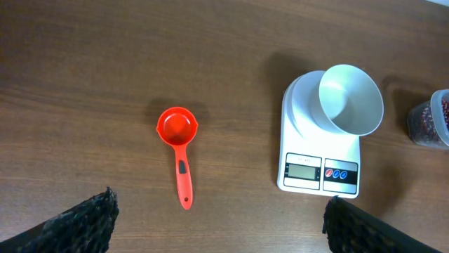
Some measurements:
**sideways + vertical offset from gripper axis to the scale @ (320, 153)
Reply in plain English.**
The sideways and vertical offset from the gripper's axis to the scale @ (320, 153) is 6.5 inches to the right and 5.6 inches down.

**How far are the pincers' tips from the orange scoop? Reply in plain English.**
The distance from the fingertips to the orange scoop is 11.1 inches.

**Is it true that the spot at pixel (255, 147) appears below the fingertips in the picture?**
No.

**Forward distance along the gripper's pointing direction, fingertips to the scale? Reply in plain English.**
The approach-axis offset between the TCP and the scale is 10.4 inches.

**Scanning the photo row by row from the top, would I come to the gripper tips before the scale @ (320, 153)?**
No.

